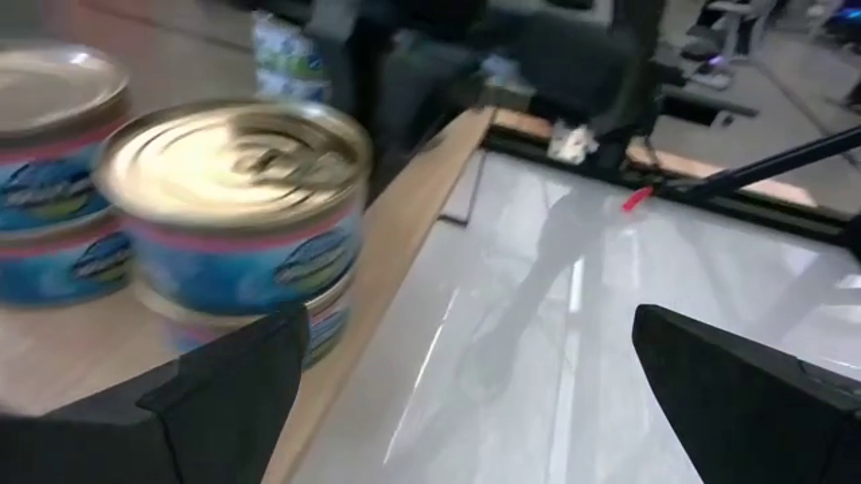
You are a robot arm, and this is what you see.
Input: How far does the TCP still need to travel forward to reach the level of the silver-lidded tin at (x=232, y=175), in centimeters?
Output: The silver-lidded tin at (x=232, y=175): 3.9 cm.
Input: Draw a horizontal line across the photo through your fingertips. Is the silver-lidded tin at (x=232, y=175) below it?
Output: No.
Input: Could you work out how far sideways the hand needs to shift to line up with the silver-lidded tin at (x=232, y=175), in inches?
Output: Roughly 2.9 in left.
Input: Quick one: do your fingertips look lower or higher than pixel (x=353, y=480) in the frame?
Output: In the frame, the fingertips appear higher than pixel (x=353, y=480).
